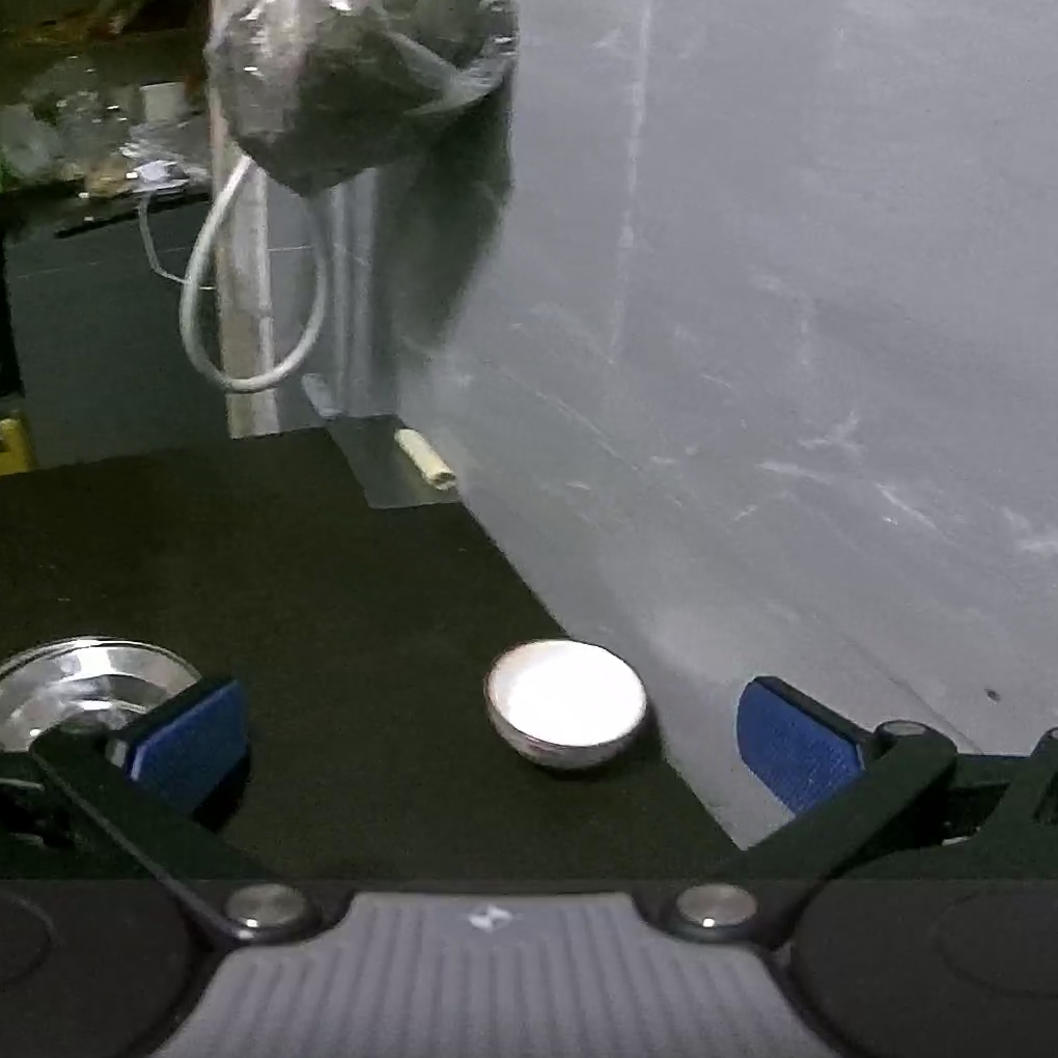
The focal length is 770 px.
I'm about to grab the small white bowl. How wide is it? Round it.
Answer:
Best guess: 0.09 m.
What is the distance between the plastic bag @ (369, 57) and the white hose @ (196, 278), measured point to point? Round it.
Answer:
They're about 0.41 m apart.
In this picture, how far from the camera is the pale handle? Round it.
Answer:
0.67 m or so.
